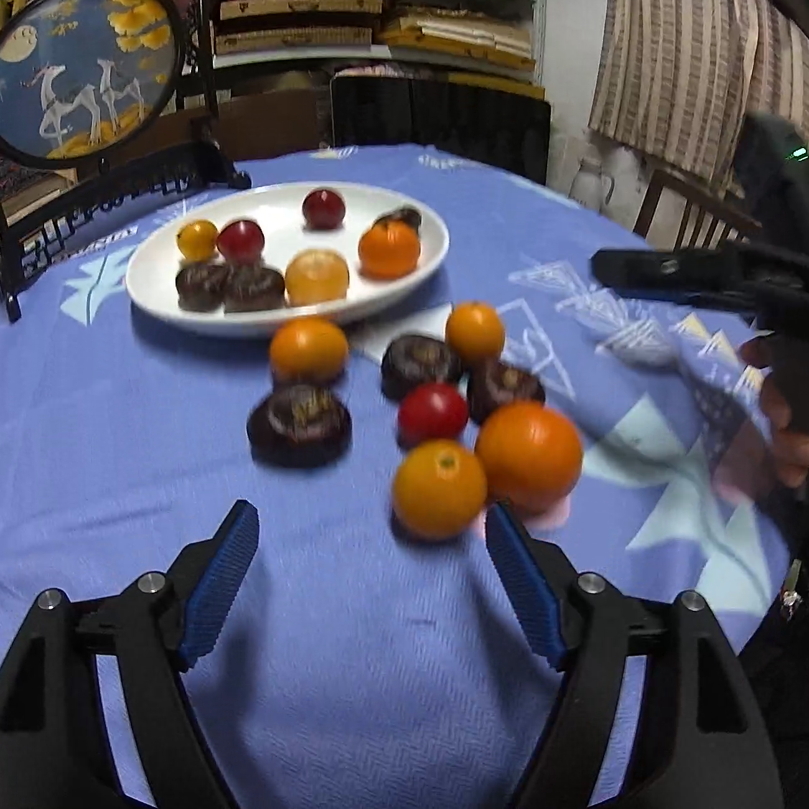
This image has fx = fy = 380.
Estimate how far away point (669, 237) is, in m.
0.995
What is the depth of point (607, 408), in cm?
19.5
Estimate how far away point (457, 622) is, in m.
0.121
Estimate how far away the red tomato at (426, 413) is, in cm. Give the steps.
Real span ≈ 3.1 cm
Endpoints: (398, 418), (466, 407)
Span in pixels = √((466 - 398)² + (418 - 407)²) = 69 px
Depth = focal length · real span / span in pixels = 380 · 3.1 / 69 = 17.1 cm
